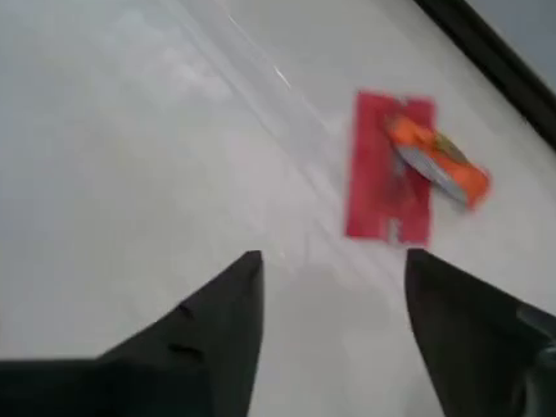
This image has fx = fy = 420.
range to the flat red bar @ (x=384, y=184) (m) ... 0.30
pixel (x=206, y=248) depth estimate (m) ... 0.31
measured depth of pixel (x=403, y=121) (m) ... 0.31
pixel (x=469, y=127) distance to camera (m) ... 0.31
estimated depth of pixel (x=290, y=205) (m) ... 0.31
